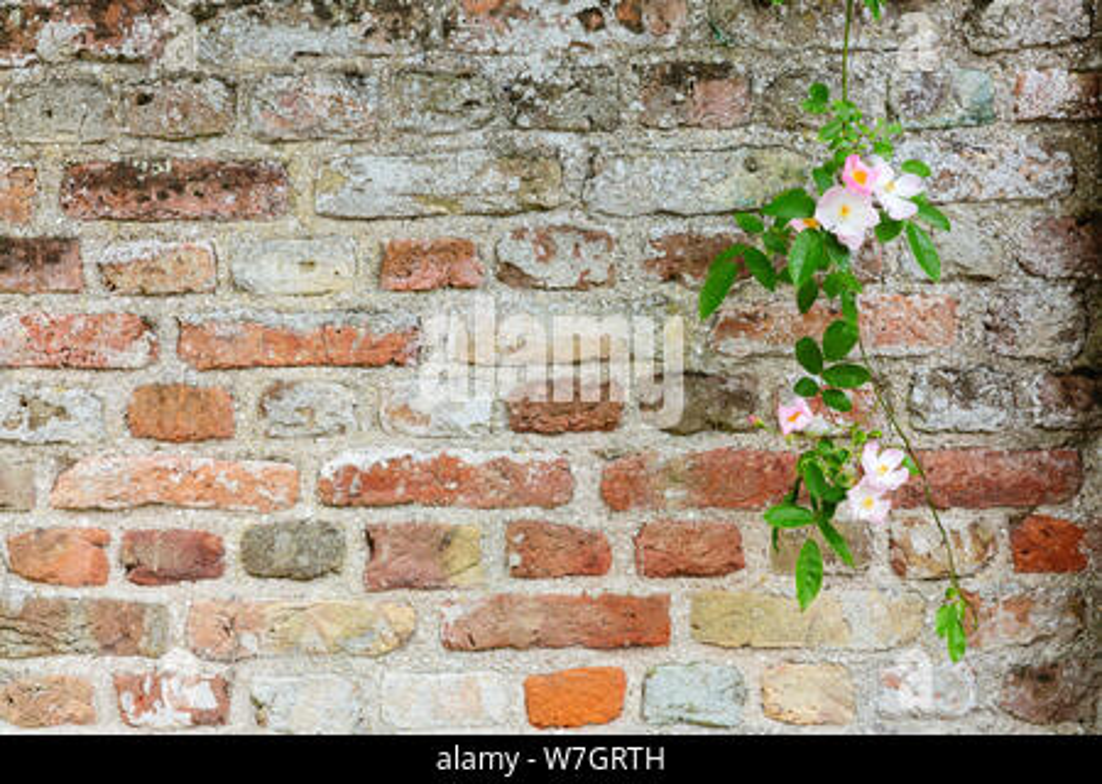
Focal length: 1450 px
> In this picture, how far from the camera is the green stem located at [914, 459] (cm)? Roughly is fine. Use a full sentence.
The green stem located at [914, 459] has a depth from the camera of 125 cm.
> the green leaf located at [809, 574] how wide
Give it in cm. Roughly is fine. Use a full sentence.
The span of the green leaf located at [809, 574] from edge to edge is 2 cm.
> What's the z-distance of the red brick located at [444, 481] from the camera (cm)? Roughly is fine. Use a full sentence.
In camera coordinates, the red brick located at [444, 481] has a depth of 126 cm.
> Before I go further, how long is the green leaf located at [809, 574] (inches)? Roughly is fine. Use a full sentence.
Based on the photo, the length of the green leaf located at [809, 574] is estimated at 2 in.
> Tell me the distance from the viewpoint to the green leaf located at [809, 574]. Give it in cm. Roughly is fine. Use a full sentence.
The estimated depth of the green leaf located at [809, 574] from the camera is 118 cm.
